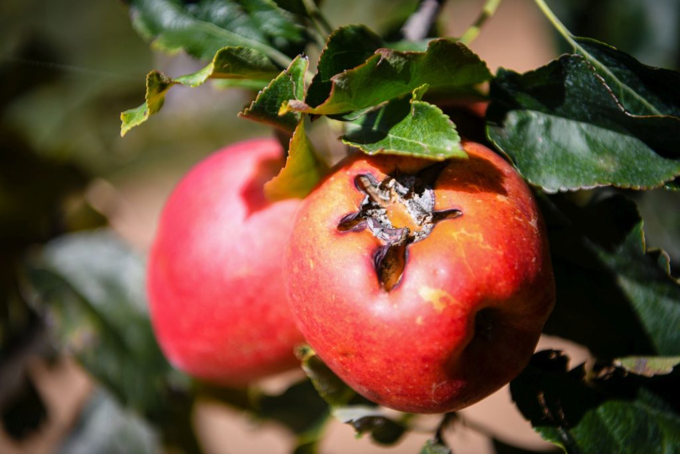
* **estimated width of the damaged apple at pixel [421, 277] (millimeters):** 72
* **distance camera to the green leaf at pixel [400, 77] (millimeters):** 246
